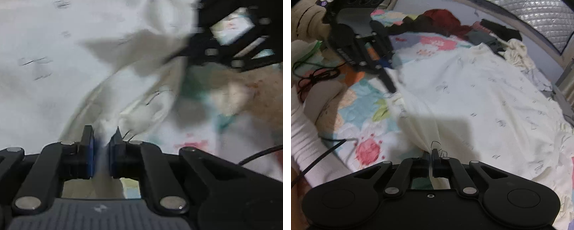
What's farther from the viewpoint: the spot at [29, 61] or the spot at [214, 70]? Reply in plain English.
Comparing how far the spot at [29, 61] and the spot at [214, 70] are from the camera, the farther is the spot at [214, 70].

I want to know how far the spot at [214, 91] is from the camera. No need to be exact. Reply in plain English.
The spot at [214, 91] appears at a camera distance of 284 mm.

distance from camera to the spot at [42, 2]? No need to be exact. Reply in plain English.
The spot at [42, 2] lies at roughly 270 mm from the camera.

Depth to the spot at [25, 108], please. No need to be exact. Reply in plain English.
The camera sees the spot at [25, 108] at a depth of 183 mm.

